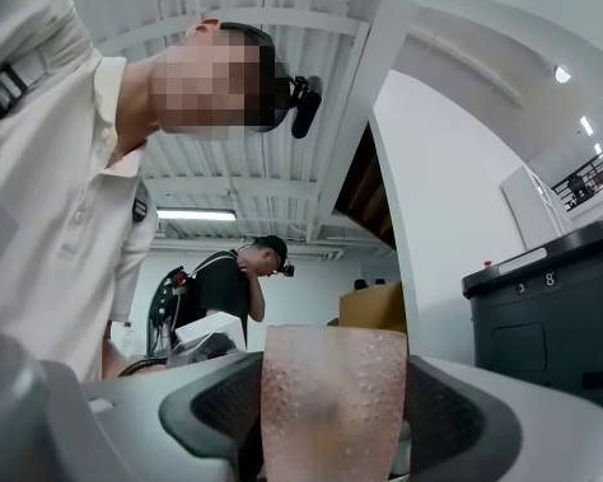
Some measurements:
### What is the distance between the camera and pixel (167,253)? A rough figure will do.
I'd estimate 3.9 m.

### How far is the cup at pixel (333,434) away from pixel (167,253)? A rough figure will do.
Roughly 4.8 m.

### I'm trying to tell which is farther from the camera, pixel (327,291) or the cup at pixel (333,434).
Pixel (327,291) is more distant.

### Assess if pixel (218,230) is at a larger distance from the camera than pixel (275,134).
yep

### Between pixel (508,220) and pixel (266,373), what's closest to the camera?
I'd say pixel (266,373).

### Is pixel (205,352) less than 0.4 m from the camera?
yep

